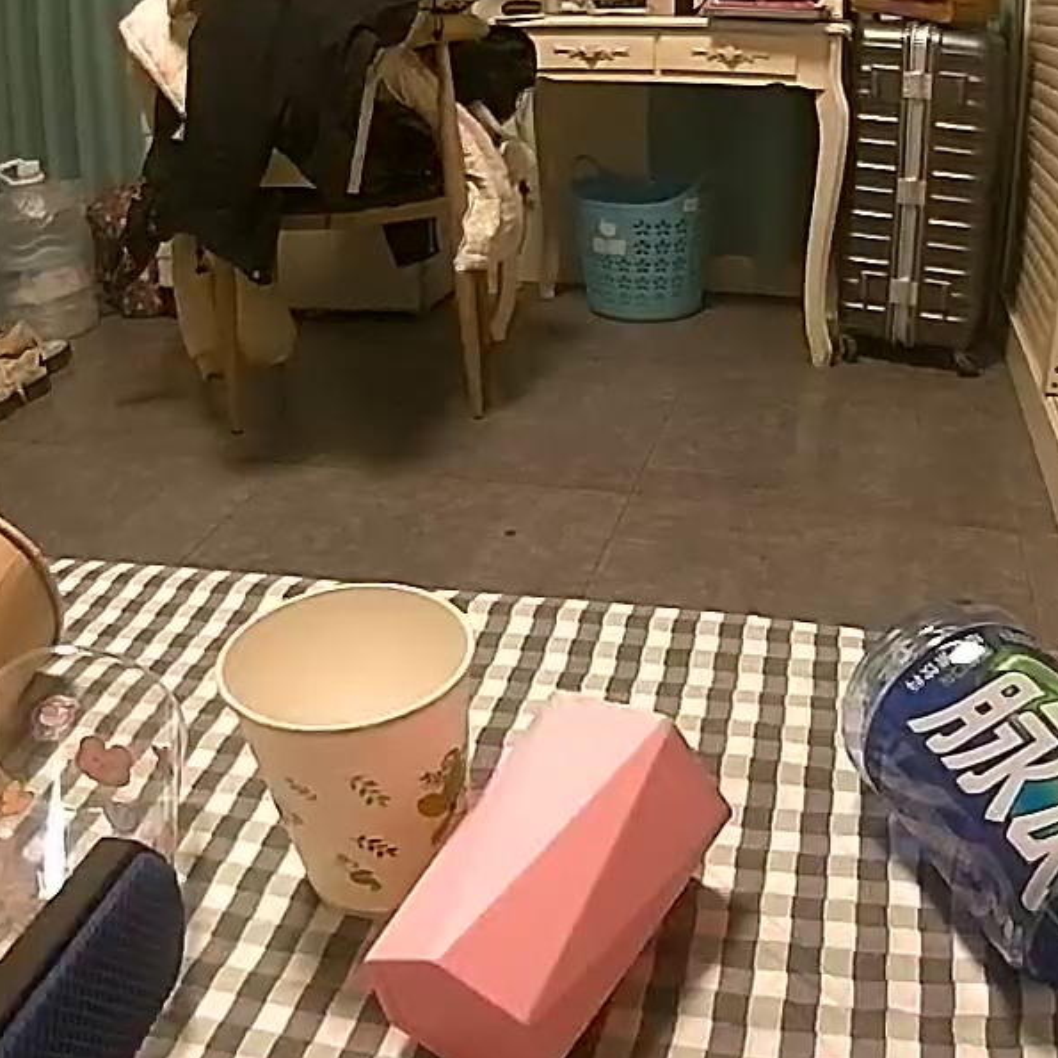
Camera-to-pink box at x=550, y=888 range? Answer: Approximately 254 millimetres.
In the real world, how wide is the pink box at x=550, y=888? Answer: 56 millimetres or so.
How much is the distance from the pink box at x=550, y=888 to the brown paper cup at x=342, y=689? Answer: Close to 100 millimetres.
